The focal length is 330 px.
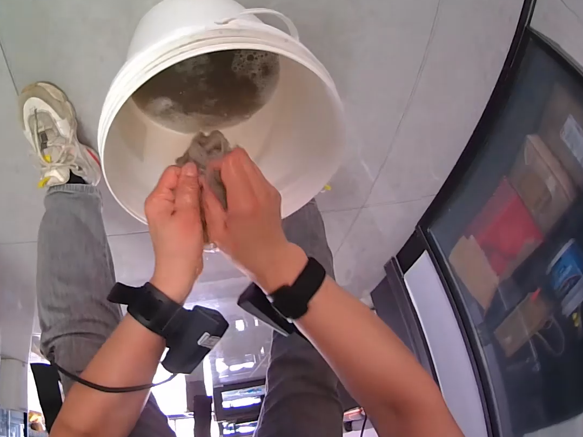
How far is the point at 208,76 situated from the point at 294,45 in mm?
215

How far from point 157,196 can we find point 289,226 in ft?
1.12

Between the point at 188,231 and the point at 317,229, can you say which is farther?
the point at 317,229

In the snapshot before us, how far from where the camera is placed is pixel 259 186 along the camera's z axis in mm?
301

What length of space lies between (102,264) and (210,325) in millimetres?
243

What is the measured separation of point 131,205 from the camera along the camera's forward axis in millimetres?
334

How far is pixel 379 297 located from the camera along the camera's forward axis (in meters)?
1.53

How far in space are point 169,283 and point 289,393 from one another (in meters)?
0.27

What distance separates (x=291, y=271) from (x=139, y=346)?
157mm

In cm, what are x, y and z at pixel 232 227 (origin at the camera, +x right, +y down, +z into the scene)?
(-5.2, 0.8, 29.2)

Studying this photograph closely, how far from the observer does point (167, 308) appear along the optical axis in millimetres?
279

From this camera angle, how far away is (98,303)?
361 mm

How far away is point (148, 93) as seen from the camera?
0.42m

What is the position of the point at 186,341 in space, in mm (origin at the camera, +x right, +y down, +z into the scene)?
(-87, 111, 270)

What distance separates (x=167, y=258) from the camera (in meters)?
0.28

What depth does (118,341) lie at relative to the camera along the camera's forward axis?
0.26 m

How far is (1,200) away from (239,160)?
2.001 feet

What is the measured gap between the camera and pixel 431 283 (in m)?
1.12

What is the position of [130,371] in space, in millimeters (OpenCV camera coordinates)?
(-137, 146, 258)
